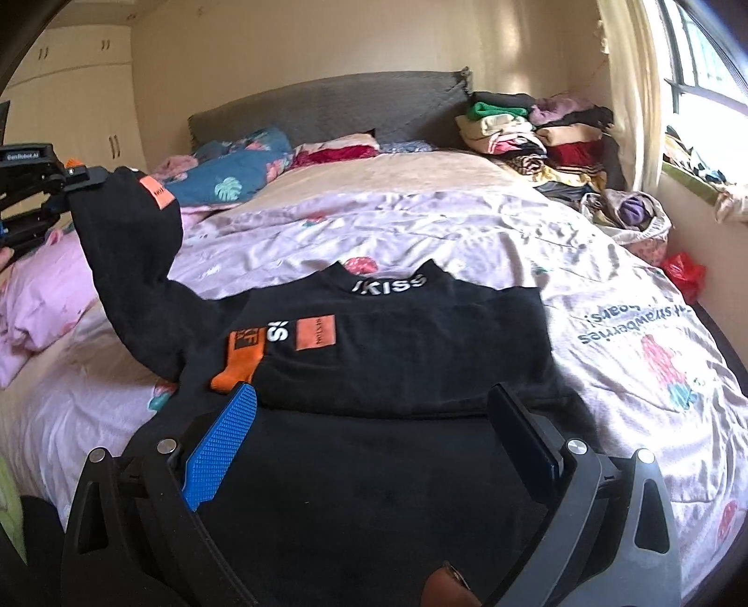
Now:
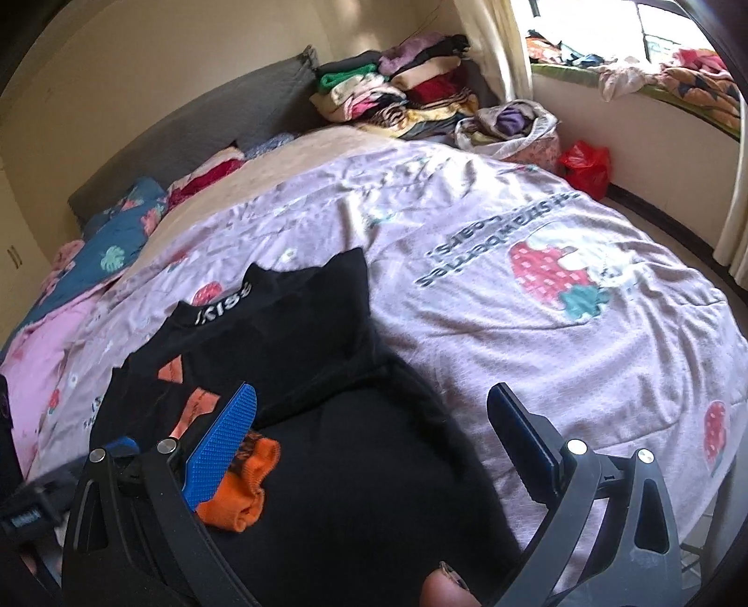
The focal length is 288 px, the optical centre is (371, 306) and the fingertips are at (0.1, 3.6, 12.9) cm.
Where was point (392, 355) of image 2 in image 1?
[573, 390]
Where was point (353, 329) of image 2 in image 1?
[538, 359]
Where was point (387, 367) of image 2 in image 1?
[569, 398]
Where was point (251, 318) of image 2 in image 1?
[429, 311]
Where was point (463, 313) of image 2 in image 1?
[613, 375]
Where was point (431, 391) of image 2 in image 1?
[593, 426]
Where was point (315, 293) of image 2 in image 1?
[498, 314]
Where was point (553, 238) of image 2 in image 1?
[669, 340]
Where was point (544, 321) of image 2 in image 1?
[658, 401]
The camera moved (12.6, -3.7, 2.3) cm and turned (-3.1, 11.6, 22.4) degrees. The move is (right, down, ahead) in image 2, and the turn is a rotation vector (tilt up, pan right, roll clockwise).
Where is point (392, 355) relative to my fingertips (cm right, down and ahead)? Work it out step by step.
Match in image 1: (573, 390)
Lens distortion: too large to triangulate
Estimated depth ~ 20.3 cm
Right of the camera = (x - centre x) * depth / focal length = (392 - 371) * 20.3 / 288 = 1.5 cm
Down from the camera = (y - centre y) * depth / focal length = (355 - 306) * 20.3 / 288 = 3.5 cm
Offset = (right, down, depth) - fingertips = (1.5, 3.5, 20.3) - (0.1, 3.6, 12.9) = (1.4, -0.1, 7.4) cm
Between the fingers? no
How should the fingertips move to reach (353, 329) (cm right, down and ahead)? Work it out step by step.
Match in image 1: (538, 359)
Lens distortion: too large to triangulate
Estimated depth ~ 23.3 cm
Right of the camera = (x - centre x) * depth / focal length = (353 - 371) * 23.3 / 288 = -1.5 cm
Down from the camera = (y - centre y) * depth / focal length = (329 - 306) * 23.3 / 288 = 1.9 cm
Offset = (right, down, depth) - fingertips = (-1.5, 1.9, 23.3) - (0.1, 3.6, 12.9) = (-1.6, -1.7, 10.4) cm
Between the fingers? no
